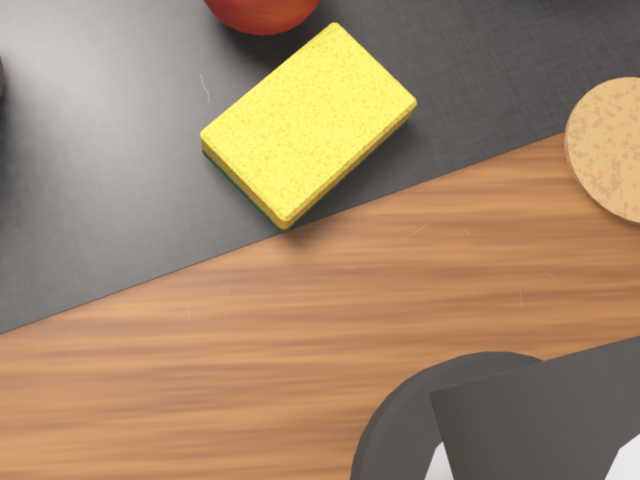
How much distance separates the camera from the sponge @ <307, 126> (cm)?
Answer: 37.4
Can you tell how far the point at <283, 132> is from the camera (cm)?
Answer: 37.2
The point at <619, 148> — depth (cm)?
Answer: 41.4
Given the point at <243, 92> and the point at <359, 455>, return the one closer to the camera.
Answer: point at <359, 455>
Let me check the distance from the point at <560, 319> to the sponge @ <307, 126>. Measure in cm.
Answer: 16.2
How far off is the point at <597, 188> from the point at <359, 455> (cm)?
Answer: 19.0
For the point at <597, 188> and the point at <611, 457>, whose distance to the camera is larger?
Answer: point at <597, 188>
